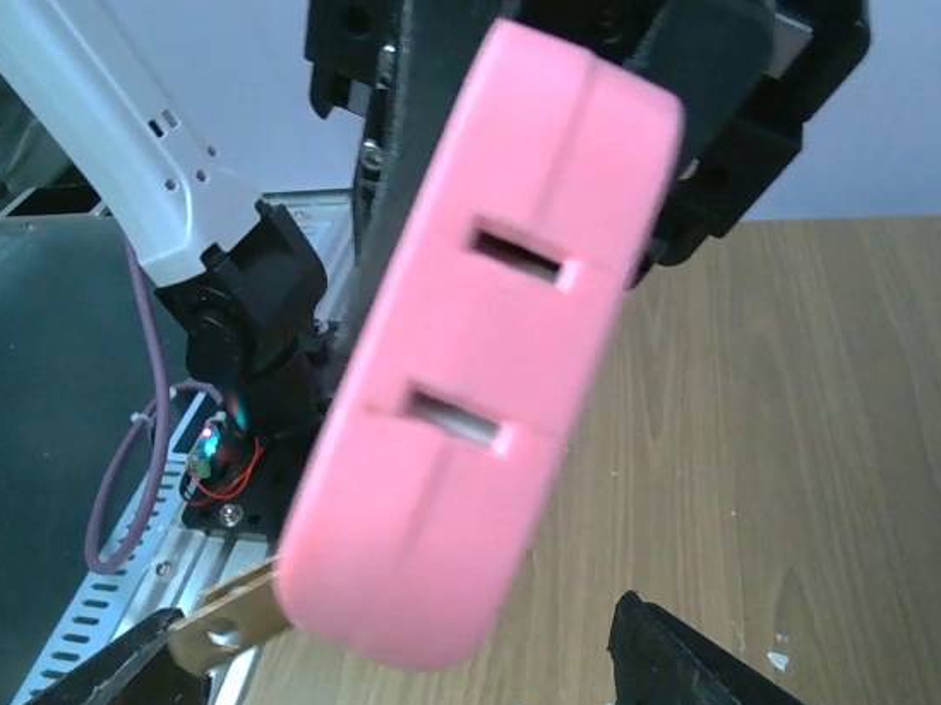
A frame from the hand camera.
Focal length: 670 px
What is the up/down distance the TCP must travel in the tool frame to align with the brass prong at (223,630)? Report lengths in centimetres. up: 1.0 cm
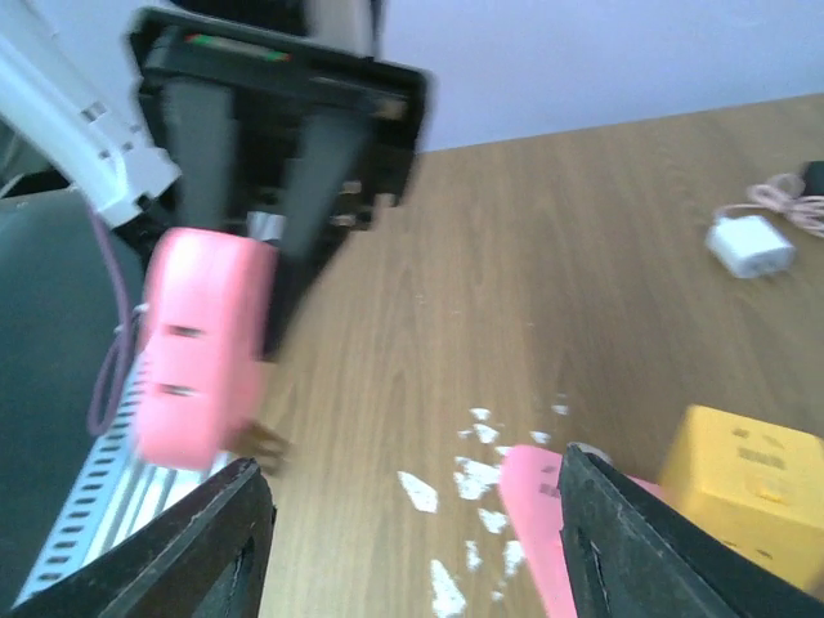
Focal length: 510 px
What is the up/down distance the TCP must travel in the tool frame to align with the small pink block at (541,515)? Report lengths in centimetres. down: 14.9 cm
